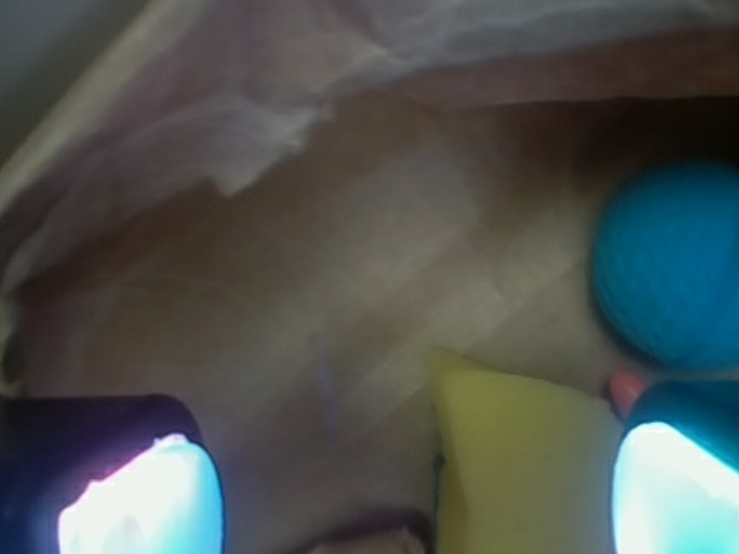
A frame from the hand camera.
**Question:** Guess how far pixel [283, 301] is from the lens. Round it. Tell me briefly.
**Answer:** The camera is separated from pixel [283, 301] by 12 centimetres.

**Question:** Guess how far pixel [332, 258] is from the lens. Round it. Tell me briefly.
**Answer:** The camera is separated from pixel [332, 258] by 12 centimetres.

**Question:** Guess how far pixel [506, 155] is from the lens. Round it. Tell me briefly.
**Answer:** The camera is separated from pixel [506, 155] by 12 centimetres.

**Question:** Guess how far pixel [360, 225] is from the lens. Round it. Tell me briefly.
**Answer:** The camera is separated from pixel [360, 225] by 12 centimetres.

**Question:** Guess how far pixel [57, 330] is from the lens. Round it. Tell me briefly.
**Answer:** The camera is separated from pixel [57, 330] by 12 centimetres.

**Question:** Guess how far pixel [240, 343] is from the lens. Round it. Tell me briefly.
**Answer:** The camera is separated from pixel [240, 343] by 12 centimetres.

